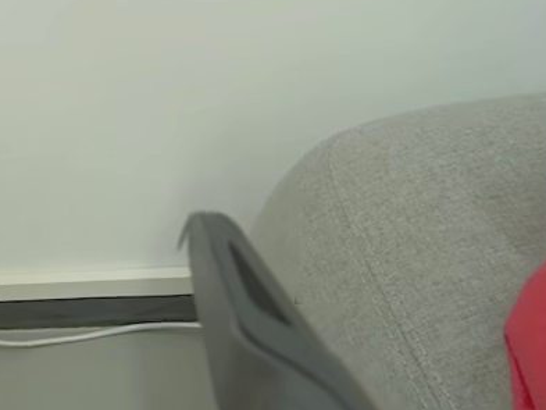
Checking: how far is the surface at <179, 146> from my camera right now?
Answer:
The surface at <179, 146> sits about 55.6 centimeters away.
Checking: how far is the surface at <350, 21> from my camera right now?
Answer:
The surface at <350, 21> sits about 52.2 centimeters away.
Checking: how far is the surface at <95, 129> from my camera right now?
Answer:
The surface at <95, 129> sits about 52.7 centimeters away.
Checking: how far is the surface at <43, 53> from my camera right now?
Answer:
The surface at <43, 53> sits about 47.6 centimeters away.
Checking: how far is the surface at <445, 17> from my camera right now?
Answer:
The surface at <445, 17> sits about 53.6 centimeters away.
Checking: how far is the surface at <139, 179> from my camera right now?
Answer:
The surface at <139, 179> sits about 56.7 centimeters away.
